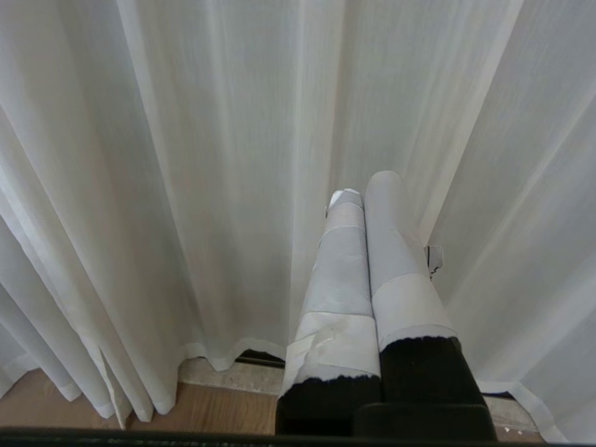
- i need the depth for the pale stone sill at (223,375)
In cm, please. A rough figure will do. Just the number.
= 114
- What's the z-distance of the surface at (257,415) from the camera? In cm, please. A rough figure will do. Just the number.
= 108
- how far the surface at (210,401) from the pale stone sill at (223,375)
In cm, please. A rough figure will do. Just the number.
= 7
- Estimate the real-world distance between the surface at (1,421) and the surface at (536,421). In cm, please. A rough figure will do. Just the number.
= 139
